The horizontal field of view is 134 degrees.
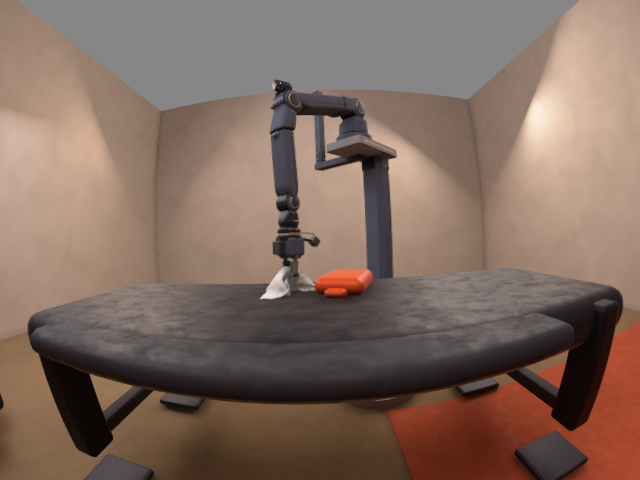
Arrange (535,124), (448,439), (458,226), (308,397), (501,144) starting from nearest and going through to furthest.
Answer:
(308,397) < (448,439) < (535,124) < (501,144) < (458,226)

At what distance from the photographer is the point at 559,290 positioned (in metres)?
0.471

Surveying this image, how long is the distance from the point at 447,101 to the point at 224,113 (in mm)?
3298

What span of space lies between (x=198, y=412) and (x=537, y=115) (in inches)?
145.40

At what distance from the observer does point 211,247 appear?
3484mm

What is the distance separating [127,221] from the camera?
111.20 inches

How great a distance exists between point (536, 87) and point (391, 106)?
79.13 inches

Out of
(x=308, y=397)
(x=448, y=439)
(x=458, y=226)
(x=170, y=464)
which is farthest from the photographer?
(x=458, y=226)

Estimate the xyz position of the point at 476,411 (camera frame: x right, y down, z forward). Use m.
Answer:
(0.565, 0.619, 0.738)

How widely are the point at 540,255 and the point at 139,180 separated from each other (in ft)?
16.399

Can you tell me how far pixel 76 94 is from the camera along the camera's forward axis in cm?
168.5

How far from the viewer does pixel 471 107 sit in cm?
341.4

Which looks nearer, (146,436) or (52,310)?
(52,310)

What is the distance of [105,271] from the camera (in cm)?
236.8

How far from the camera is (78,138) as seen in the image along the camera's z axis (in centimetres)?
185.4

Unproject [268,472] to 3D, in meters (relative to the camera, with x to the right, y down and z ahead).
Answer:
(-0.146, 0.659, 0.569)

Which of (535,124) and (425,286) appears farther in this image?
(535,124)

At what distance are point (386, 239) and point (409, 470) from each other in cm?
79.4

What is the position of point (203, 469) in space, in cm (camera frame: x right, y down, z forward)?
(-33.9, 66.7, 54.5)

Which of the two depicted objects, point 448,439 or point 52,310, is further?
point 448,439

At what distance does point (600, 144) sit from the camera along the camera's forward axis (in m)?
1.336

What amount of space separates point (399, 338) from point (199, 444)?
781 mm

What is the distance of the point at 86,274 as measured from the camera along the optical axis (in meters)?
2.055
